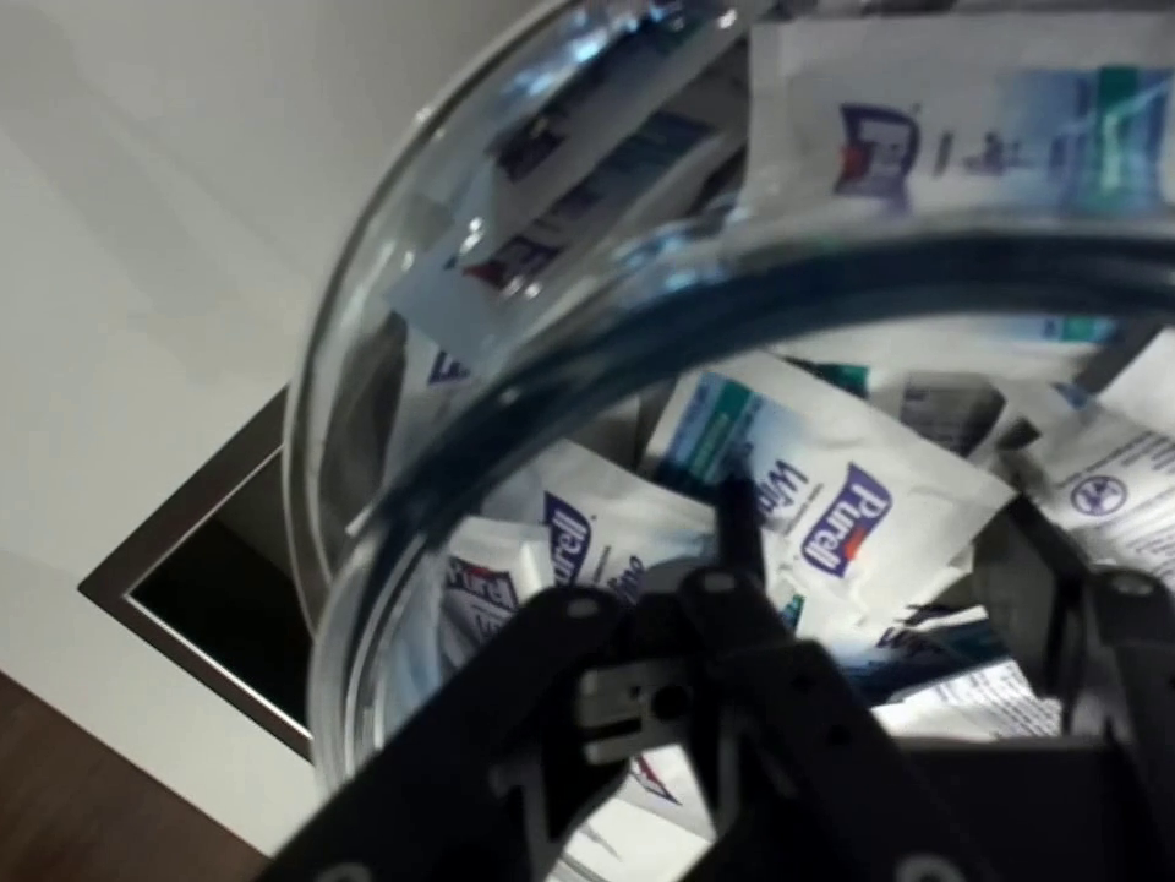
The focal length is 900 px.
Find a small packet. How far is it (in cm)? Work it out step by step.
Position in the image: (876, 504)
Opposite edges: (667, 406), (943, 565)
Size in the image = √((943 − 667)² + (565 − 406)²) = 319 px
Actual size ≈ 5.9 cm
Distance = focal length × actual size ÷ size in the image = 900 × 5.9 ÷ 319 = 16.6 cm
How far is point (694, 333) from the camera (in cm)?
8.4
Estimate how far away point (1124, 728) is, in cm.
9.0
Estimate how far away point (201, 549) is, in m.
0.43
